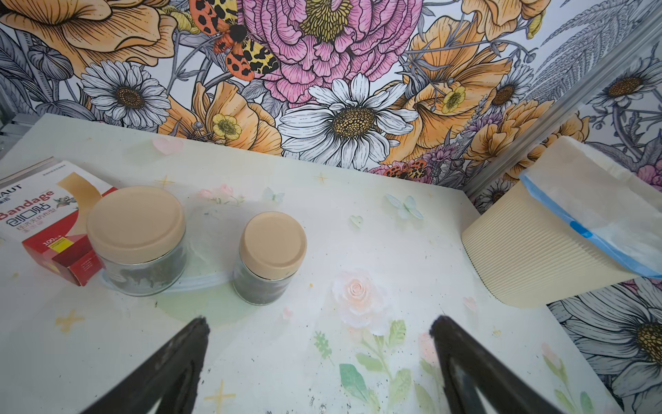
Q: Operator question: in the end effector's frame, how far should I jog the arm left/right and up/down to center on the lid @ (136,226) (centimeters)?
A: 19.2 cm to the left / 4.2 cm down
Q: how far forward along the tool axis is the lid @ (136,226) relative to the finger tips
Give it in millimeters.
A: 139 mm
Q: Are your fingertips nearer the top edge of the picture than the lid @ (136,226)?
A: no
